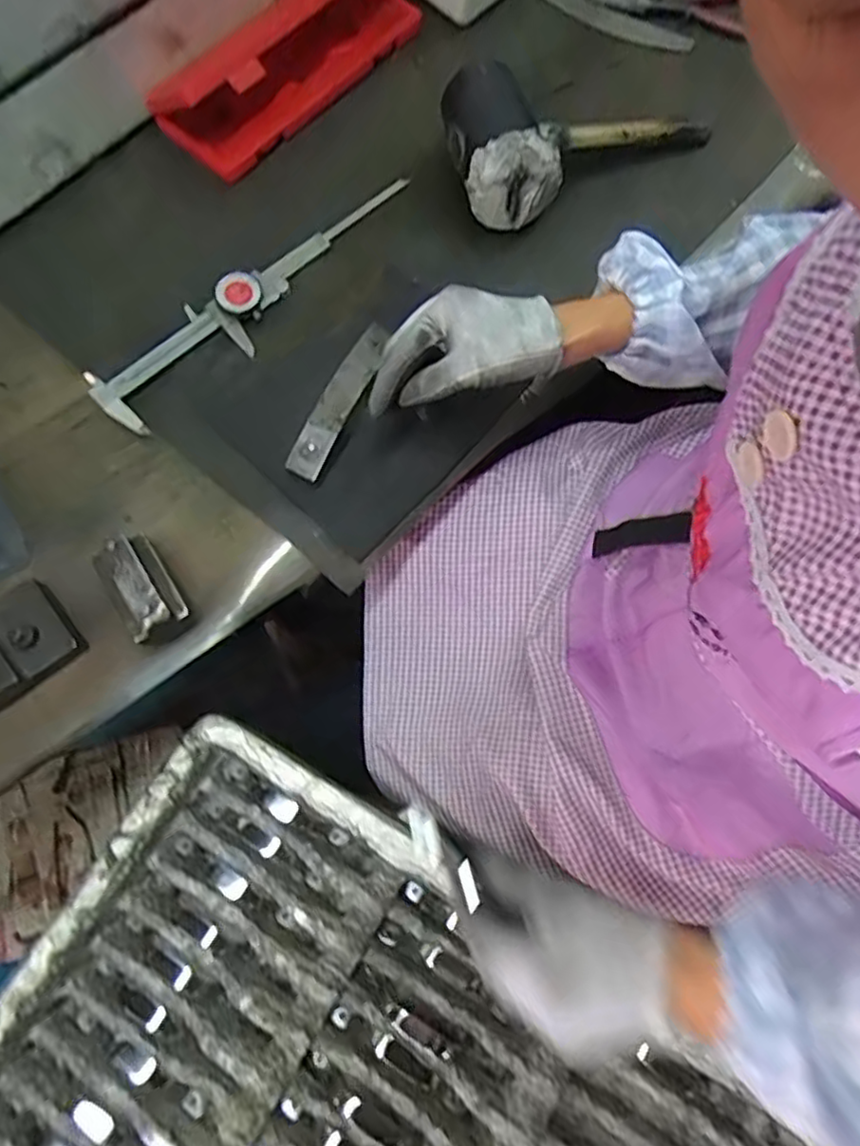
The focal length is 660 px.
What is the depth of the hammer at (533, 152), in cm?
56.8
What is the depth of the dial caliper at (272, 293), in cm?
55.0
